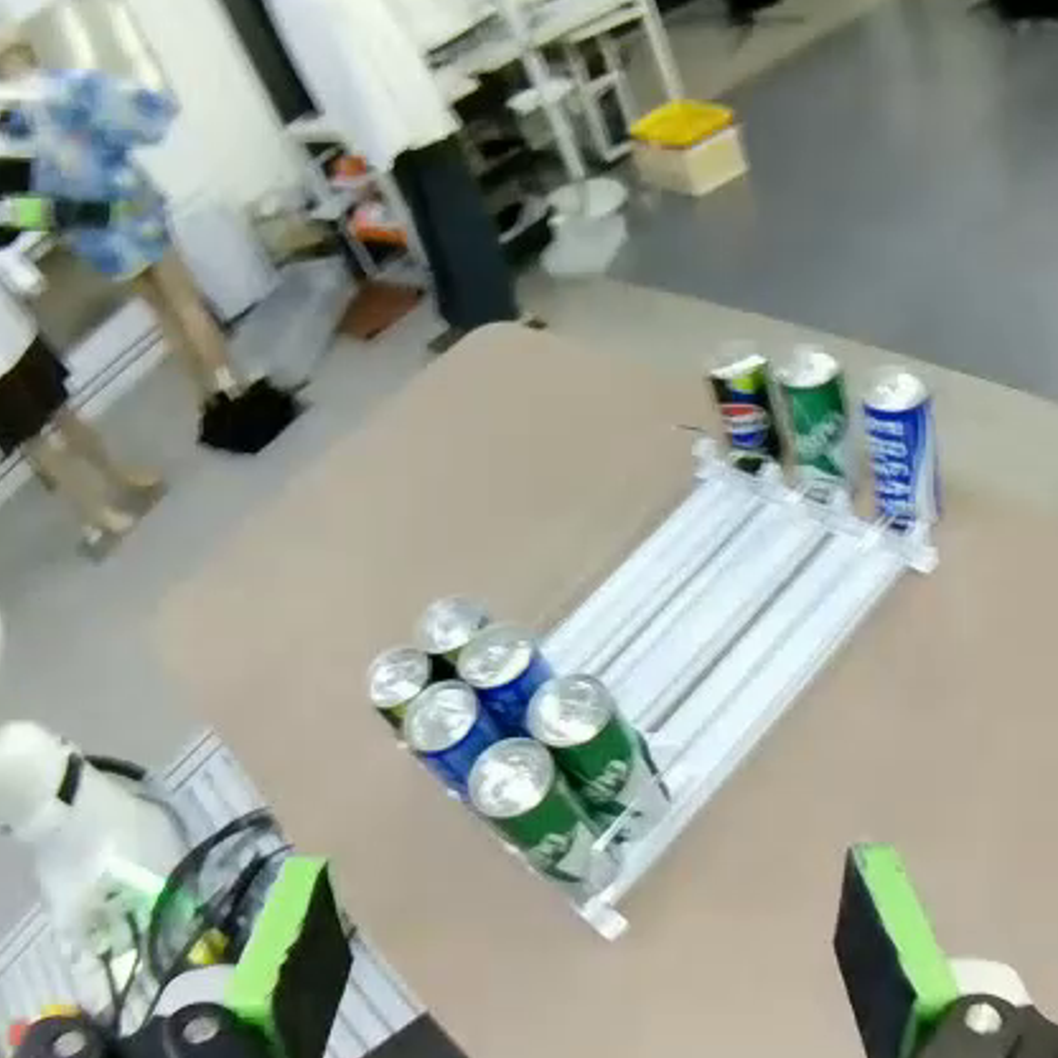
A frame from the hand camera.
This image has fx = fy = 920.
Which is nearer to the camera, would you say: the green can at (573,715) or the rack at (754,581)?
green can
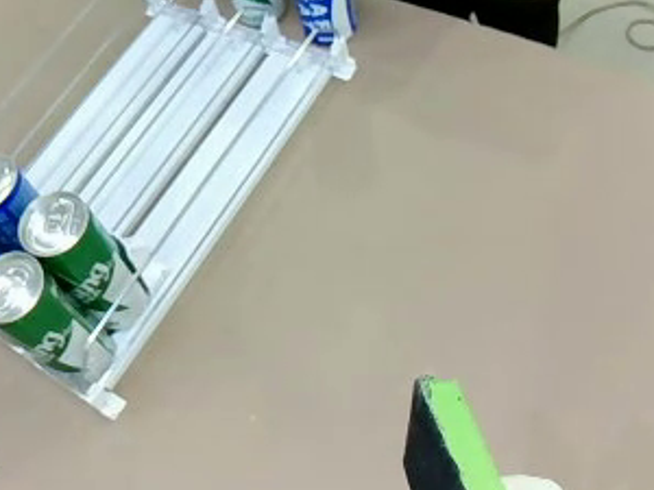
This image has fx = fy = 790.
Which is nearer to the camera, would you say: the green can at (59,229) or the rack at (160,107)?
green can
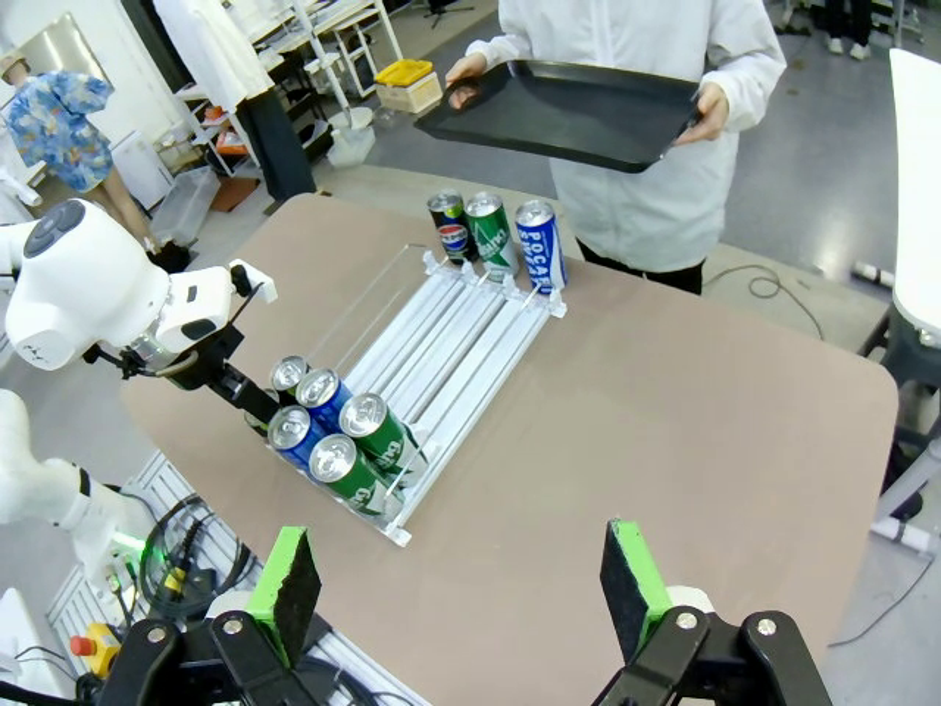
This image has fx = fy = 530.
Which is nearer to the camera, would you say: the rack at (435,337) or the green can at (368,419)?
green can
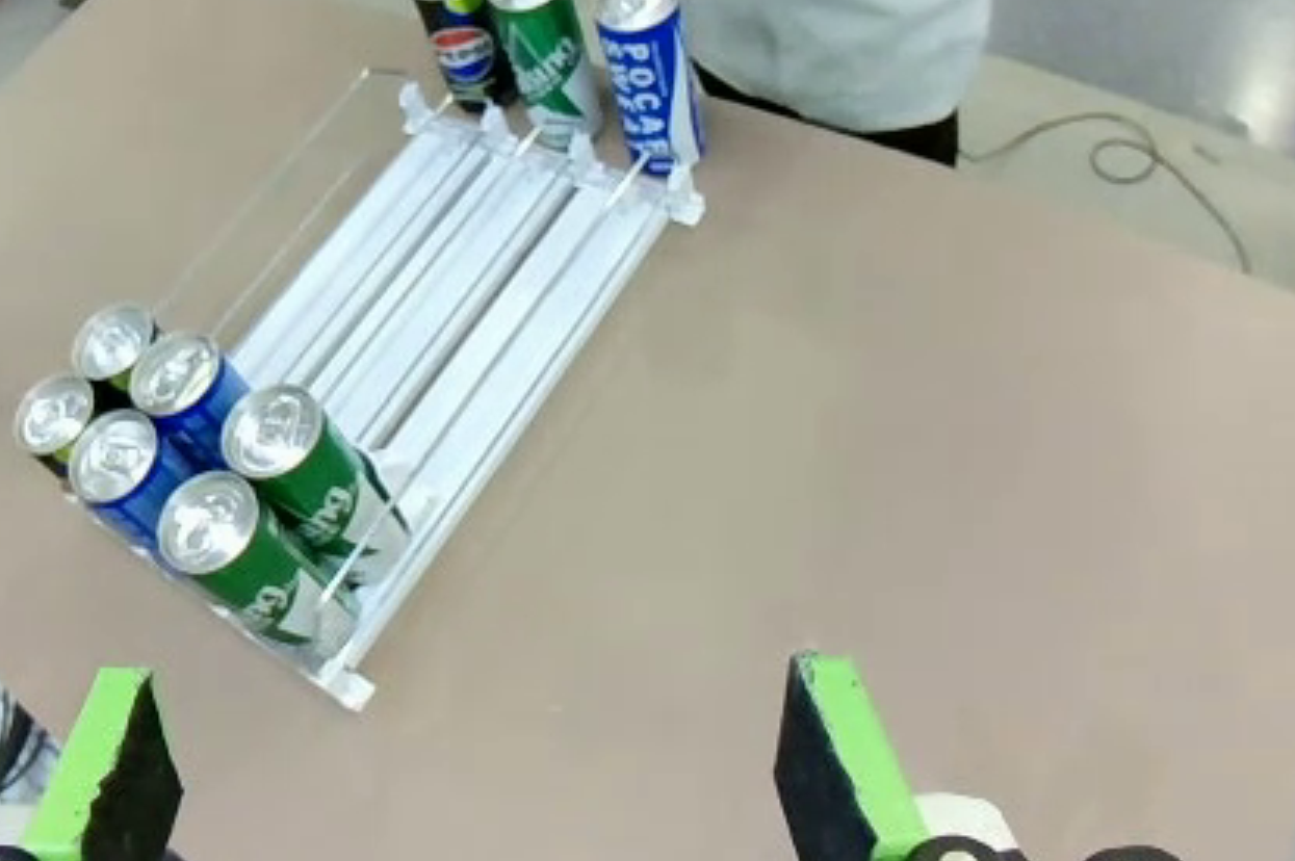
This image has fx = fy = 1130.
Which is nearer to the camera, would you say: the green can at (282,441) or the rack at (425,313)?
green can
